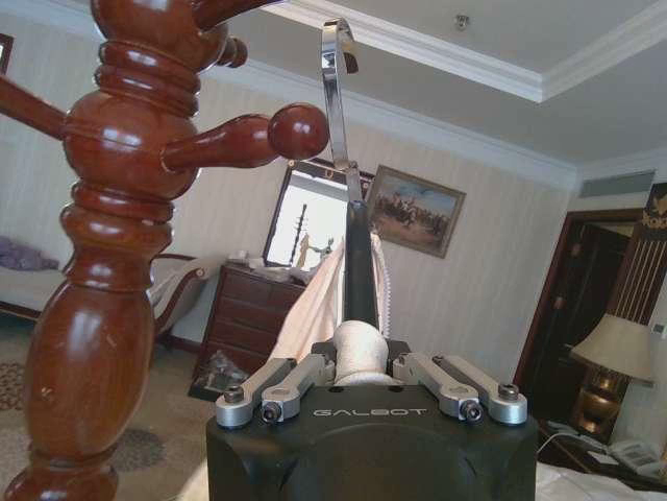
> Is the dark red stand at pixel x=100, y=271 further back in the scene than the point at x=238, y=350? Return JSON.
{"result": false}
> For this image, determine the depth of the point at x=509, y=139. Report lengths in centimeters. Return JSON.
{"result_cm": 345.5}
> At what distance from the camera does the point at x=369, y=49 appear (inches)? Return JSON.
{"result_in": 100.7}
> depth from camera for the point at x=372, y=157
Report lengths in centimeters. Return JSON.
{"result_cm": 353.1}
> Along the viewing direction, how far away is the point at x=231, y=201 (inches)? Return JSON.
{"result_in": 136.6}
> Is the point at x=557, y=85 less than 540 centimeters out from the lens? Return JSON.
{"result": true}
